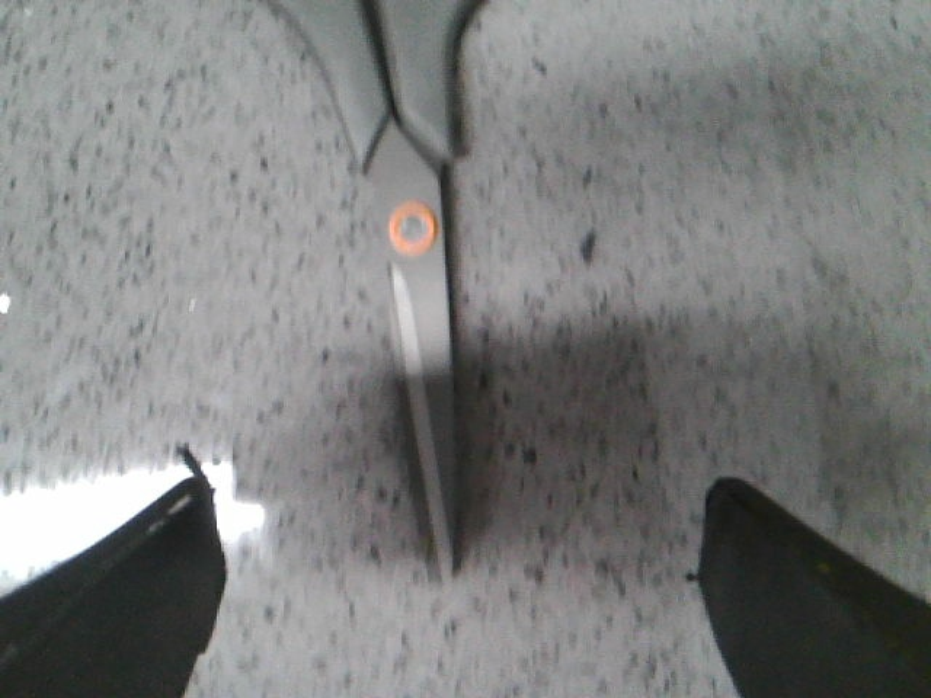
(1) Would the jaws have to travel up or down in the wrist-cam image to be aimed directly at the scissors at (386, 51)?
Solution: Up
(2) how far forward must the claw go to be level with the scissors at (386, 51)
Solution: 7.8cm
